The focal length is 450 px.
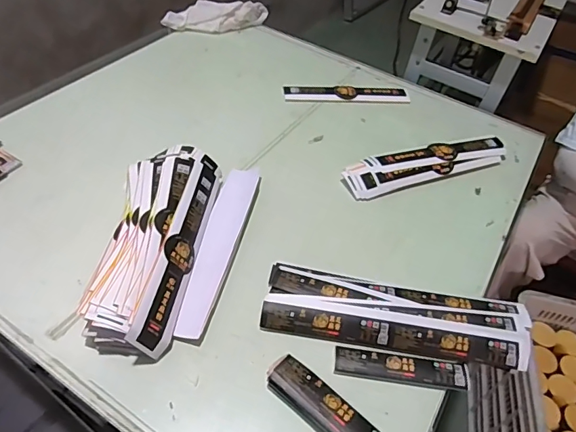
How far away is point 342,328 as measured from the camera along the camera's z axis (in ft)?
2.09

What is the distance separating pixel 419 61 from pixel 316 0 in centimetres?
134.1

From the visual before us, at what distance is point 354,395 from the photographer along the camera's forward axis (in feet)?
1.95

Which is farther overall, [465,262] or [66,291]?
[465,262]

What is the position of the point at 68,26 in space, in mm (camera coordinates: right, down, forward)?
(-652, -564, 1334)

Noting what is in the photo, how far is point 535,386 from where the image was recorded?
87.8 cm

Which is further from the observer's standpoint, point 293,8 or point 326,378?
point 293,8

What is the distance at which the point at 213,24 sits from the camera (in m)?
1.19

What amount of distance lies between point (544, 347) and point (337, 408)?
71.4 centimetres

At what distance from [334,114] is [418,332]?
0.54 m

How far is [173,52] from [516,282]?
102.5cm

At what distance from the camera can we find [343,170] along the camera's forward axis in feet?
2.86

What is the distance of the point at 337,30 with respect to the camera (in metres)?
2.32

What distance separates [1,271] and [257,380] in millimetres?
424

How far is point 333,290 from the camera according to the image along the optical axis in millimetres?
668

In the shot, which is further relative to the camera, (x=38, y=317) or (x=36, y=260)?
(x=36, y=260)

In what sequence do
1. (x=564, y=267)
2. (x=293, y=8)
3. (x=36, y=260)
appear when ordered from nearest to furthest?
(x=36, y=260), (x=564, y=267), (x=293, y=8)

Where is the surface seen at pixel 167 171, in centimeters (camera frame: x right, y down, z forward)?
(-20.3, -7.4, 75.4)

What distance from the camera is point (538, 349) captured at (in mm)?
1023

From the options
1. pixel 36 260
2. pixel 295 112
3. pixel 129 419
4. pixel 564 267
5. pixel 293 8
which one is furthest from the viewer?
pixel 293 8

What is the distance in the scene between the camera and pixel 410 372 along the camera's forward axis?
2.021ft

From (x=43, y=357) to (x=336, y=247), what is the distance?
1.493 feet

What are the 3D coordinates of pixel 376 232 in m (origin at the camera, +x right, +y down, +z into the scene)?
(0.155, 0.029, 0.788)
